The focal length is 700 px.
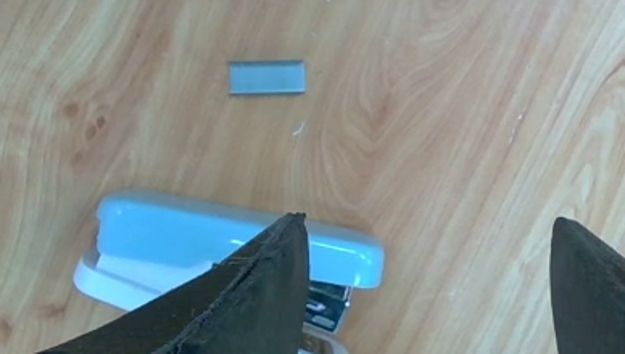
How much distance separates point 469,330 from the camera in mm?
291

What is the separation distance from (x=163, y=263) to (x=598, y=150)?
0.178 metres

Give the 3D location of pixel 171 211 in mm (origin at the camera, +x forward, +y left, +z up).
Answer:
(257, 48, -12)

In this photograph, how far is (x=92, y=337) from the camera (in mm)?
91

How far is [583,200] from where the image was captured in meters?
0.283

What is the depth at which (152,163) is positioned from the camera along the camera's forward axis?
0.283m

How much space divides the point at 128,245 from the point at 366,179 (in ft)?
0.300

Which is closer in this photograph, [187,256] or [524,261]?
[187,256]

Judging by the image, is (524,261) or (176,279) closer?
(176,279)

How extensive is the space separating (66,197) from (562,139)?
7.79 inches

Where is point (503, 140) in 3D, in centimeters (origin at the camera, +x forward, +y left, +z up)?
(28.0, -7.9, 1.5)

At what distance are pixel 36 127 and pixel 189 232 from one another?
7.5 cm

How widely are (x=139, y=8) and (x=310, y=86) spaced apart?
7.0 cm

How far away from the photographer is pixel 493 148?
0.280 metres

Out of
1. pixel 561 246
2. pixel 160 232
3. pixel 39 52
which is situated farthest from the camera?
pixel 39 52

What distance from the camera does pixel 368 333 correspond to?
292 mm

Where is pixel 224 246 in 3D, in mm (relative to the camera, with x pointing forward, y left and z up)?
(258, 30, -25)

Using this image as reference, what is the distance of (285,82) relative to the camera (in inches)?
10.83

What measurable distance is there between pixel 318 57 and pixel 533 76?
0.290ft

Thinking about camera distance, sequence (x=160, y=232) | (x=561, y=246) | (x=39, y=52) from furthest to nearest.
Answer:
1. (x=39, y=52)
2. (x=160, y=232)
3. (x=561, y=246)

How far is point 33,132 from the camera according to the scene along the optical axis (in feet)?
0.925

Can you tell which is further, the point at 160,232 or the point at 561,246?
the point at 160,232

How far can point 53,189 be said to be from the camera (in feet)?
0.935
